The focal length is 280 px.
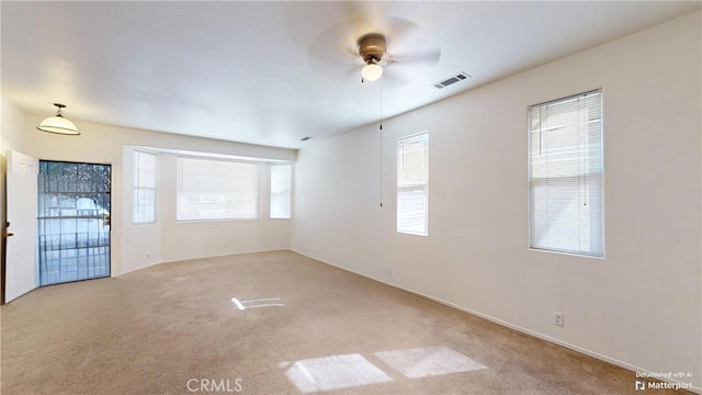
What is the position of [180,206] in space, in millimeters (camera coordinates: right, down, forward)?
(-3798, 208, 6305)

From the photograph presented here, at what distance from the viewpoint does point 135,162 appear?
5473 millimetres

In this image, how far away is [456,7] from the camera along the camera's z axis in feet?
6.29

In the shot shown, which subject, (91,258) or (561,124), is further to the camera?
(91,258)

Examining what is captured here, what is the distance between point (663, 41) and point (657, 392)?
2569 millimetres

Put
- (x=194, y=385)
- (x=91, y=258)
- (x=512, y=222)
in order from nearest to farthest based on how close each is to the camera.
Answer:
(x=194, y=385) < (x=512, y=222) < (x=91, y=258)

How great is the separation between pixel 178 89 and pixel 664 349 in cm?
508

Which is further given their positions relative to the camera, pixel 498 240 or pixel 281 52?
pixel 498 240

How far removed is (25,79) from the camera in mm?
3035

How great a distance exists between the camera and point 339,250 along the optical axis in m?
5.71

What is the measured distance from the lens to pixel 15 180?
12.3 feet

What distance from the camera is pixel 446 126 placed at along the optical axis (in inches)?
144

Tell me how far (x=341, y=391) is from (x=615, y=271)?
7.82ft

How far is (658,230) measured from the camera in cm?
214

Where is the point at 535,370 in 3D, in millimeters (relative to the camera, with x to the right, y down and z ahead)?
(1464, 1368, 2242)

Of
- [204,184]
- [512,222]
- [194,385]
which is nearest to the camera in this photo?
[194,385]

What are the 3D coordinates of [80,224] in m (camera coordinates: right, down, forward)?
(-4.65, 0.46, 4.87)

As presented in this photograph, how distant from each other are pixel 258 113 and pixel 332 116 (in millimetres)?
1119

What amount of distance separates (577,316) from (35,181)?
23.2 feet

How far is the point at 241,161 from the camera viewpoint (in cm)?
709

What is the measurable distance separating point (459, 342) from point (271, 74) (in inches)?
127

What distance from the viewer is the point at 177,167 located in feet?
20.3

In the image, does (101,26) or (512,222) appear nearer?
(101,26)
